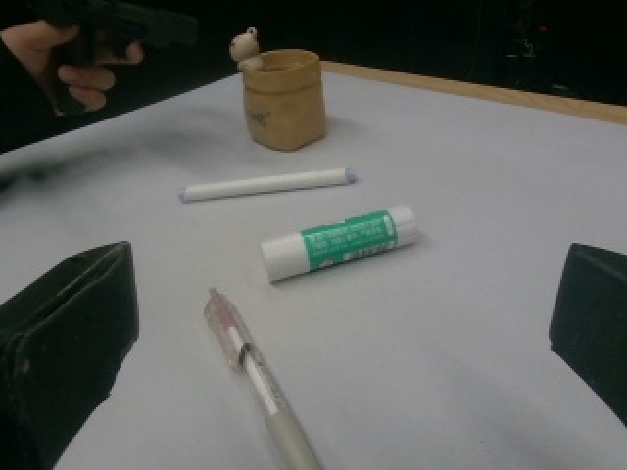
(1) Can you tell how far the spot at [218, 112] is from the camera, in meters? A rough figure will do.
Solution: 0.52 m
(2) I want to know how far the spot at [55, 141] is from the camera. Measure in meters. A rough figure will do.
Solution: 0.51 m
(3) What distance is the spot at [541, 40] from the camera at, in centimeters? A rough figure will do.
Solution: 182 cm
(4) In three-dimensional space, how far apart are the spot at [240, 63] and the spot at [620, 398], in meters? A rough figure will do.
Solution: 0.38 m
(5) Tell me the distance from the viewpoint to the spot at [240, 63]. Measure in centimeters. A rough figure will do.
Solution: 38 cm
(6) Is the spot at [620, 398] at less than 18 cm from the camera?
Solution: Yes
